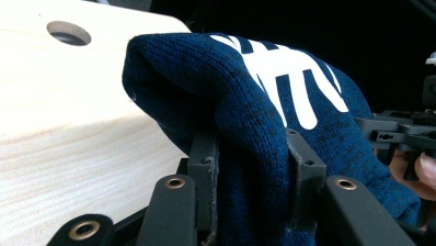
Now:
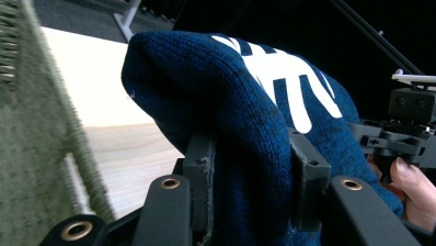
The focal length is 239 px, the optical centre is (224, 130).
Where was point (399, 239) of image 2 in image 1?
on the gripper
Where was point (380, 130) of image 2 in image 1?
moved
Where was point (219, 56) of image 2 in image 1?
moved
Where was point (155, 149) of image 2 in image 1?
[53, 141]
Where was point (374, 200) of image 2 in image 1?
on the gripper
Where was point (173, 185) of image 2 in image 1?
on the gripper
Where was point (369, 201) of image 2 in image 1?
on the gripper
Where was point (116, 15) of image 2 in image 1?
out of view
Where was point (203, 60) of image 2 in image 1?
moved
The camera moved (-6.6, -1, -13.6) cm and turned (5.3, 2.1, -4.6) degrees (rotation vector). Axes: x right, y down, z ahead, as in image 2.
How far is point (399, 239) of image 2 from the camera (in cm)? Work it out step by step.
In image 1: it moves with the camera, so can't triangulate
Estimated depth: about 4.9 cm
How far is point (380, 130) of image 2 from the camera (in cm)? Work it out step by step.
In image 1: it moved, so can't triangulate
Estimated depth: about 20.2 cm
